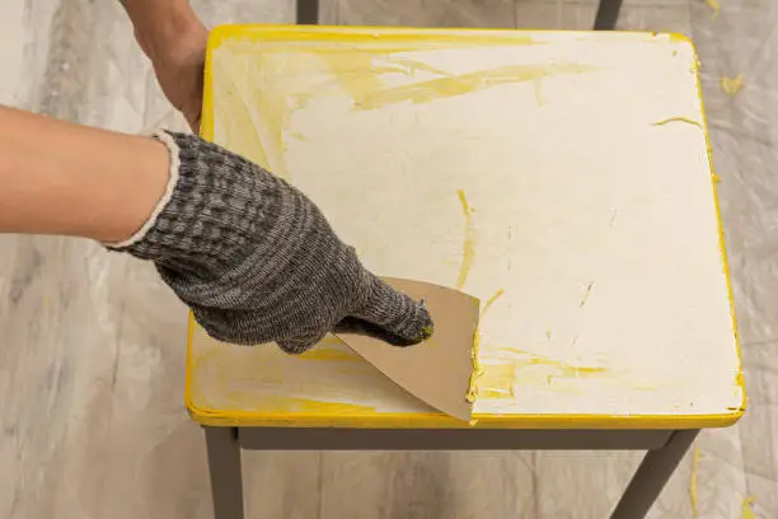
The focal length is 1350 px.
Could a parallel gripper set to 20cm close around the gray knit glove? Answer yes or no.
Yes
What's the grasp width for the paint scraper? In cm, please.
10.7cm
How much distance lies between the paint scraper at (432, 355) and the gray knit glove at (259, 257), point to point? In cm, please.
23.3cm
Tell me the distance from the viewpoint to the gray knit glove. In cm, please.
86.4cm
